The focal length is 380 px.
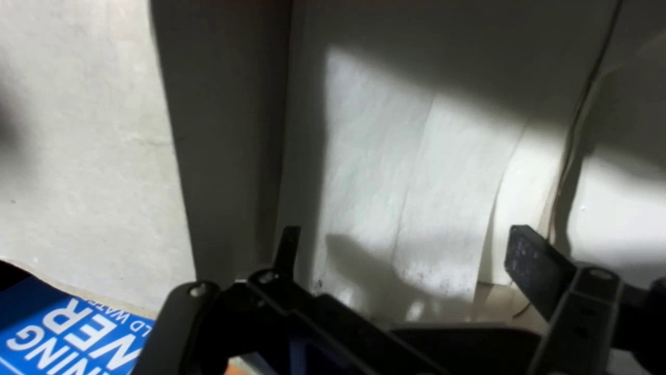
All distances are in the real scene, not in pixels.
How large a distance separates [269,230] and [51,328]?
157 millimetres

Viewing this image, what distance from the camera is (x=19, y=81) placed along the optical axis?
122 millimetres

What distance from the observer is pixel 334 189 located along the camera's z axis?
172mm

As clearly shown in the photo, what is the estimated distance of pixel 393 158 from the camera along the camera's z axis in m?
0.167

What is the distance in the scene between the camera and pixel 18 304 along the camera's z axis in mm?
237

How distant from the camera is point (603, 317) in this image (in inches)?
3.50

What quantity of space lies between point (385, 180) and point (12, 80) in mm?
138

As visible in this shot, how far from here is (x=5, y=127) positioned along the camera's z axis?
134 mm

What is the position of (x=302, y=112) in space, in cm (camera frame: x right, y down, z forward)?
(-1.4, -3.3, 16.2)

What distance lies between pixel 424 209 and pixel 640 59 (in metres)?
0.101

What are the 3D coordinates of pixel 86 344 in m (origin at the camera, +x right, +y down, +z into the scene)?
(-0.144, 0.090, 0.222)

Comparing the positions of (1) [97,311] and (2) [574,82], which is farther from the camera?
(1) [97,311]

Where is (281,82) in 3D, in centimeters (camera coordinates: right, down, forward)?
(-2.2, -4.4, 15.6)

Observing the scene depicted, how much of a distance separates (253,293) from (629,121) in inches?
6.54

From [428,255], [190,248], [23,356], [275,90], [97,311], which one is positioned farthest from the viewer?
[97,311]

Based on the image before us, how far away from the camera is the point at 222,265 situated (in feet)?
0.489

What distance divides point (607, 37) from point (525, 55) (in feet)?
0.093

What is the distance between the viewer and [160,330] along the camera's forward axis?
0.302ft

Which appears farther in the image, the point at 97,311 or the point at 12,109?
the point at 97,311

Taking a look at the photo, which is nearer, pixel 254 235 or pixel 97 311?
pixel 254 235

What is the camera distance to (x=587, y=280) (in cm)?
11.2

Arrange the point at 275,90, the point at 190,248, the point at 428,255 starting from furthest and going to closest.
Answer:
the point at 428,255 → the point at 275,90 → the point at 190,248

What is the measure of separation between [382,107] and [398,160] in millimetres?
24
